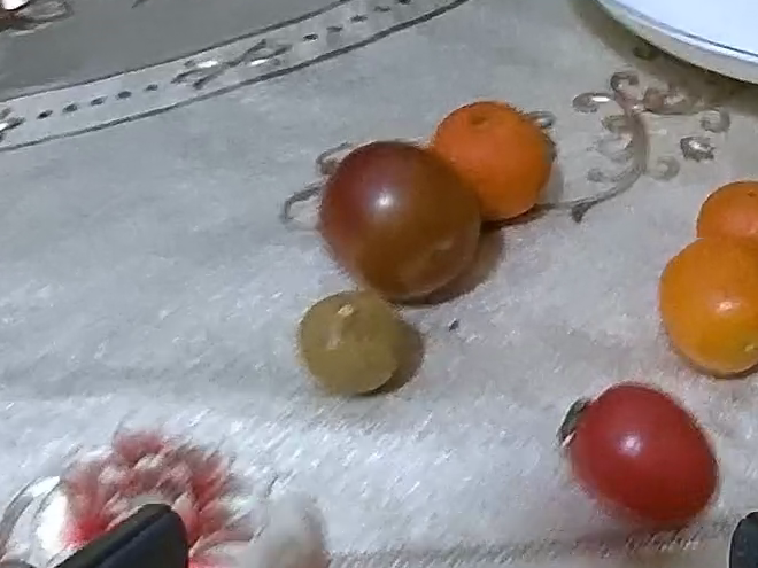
<question>What width must the gripper clear to close on the small tan-brown round fruit at (x=350, y=336) in mm? Digits only.</question>
<answer>26</answer>
<question>How far does the dark tomato at (x=402, y=218) lie from the point of view of this shot in mm? Digits only.</question>
<answer>206</answer>
<question>Determine the physical width of the cherry tomato at (x=637, y=451). [mm] Digits only.</question>
<answer>36</answer>
<question>What's the dark tomato at (x=402, y=218)'s width in mm? Digits only.</question>
<answer>41</answer>
<question>How far is the dark tomato at (x=402, y=218) to the small tan-brown round fruit at (x=350, y=336) in mm? Digits only.</question>
<answer>32</answer>
